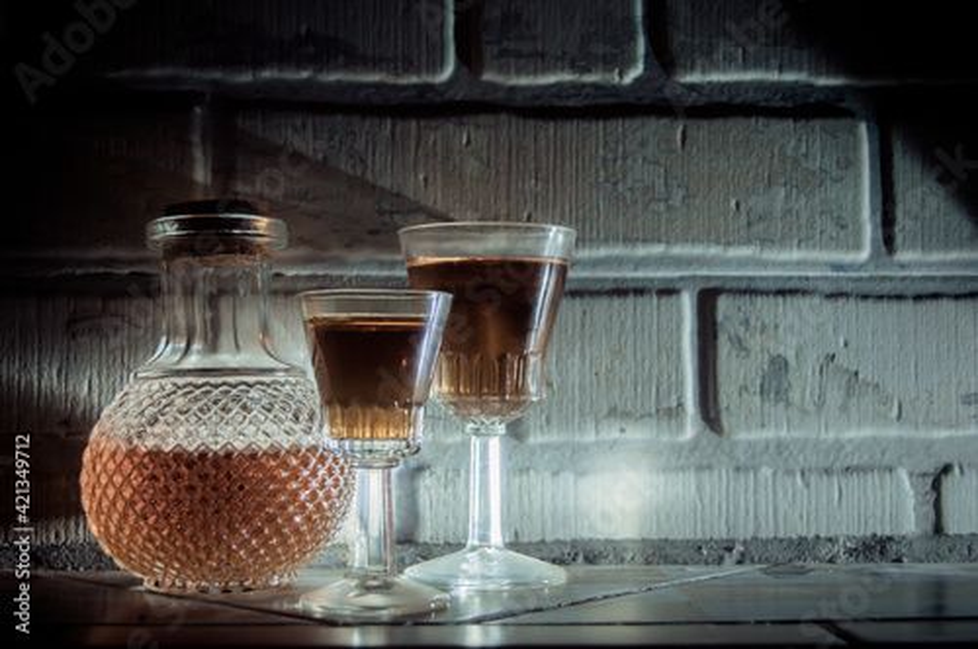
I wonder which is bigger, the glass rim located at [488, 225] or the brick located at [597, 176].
The brick.

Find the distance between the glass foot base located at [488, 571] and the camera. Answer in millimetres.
Roughly 578 mm.

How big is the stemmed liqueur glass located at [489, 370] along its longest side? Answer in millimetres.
Roughly 133 mm.

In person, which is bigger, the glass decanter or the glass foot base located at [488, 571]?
The glass decanter.

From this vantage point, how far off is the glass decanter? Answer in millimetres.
Roughly 573 mm.

